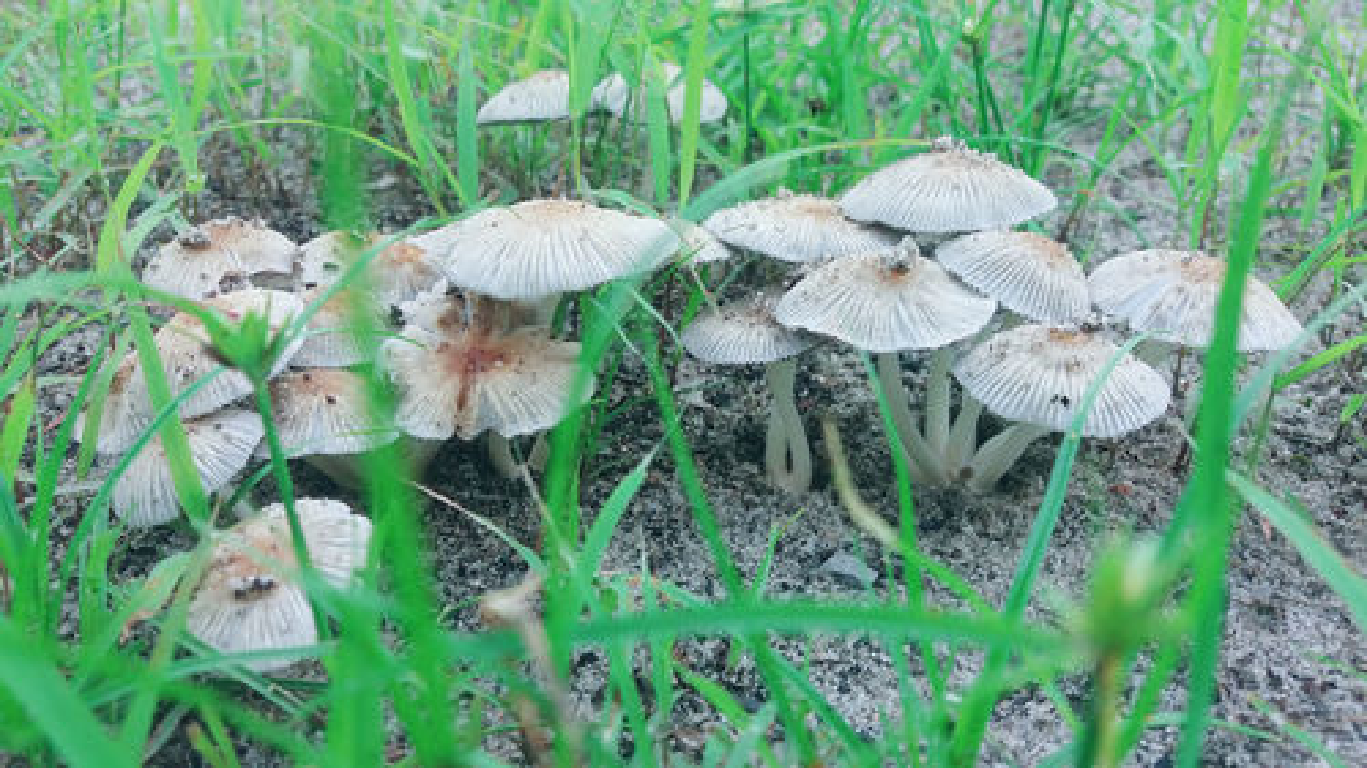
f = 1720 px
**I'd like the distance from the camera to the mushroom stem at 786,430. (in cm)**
around 34.0 cm

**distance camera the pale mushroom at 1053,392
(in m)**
around 0.304 m

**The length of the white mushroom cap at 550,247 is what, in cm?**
around 4.3 cm

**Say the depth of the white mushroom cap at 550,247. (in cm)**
around 30.9 cm

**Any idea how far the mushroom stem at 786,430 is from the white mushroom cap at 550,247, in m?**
around 0.064 m

